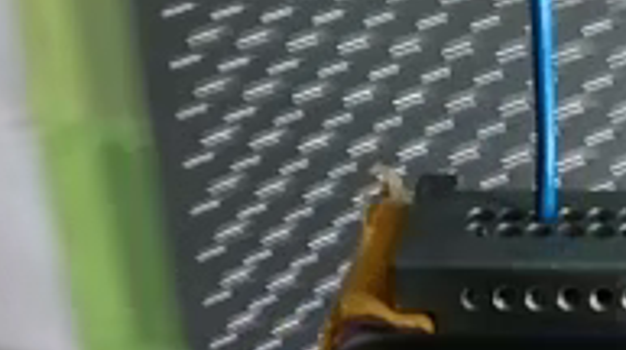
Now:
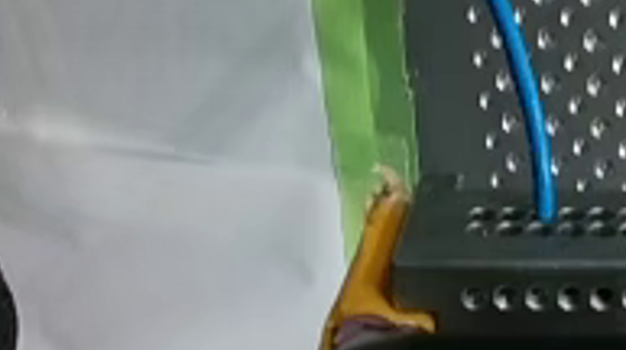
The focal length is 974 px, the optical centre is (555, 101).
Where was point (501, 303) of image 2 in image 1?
moved
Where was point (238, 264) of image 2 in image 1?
out of view
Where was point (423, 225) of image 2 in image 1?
on the gripper
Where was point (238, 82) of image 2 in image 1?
out of view
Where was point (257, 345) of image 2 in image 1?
out of view
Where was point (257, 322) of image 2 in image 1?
out of view
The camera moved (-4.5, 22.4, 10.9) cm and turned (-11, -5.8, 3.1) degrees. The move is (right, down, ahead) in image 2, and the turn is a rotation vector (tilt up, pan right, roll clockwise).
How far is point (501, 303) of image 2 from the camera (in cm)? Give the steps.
In image 1: it moved, so can't triangulate
Depth ≈ 11.0 cm
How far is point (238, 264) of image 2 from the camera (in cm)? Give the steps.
In image 1: out of view, so can't triangulate
Depth ≈ 51.5 cm
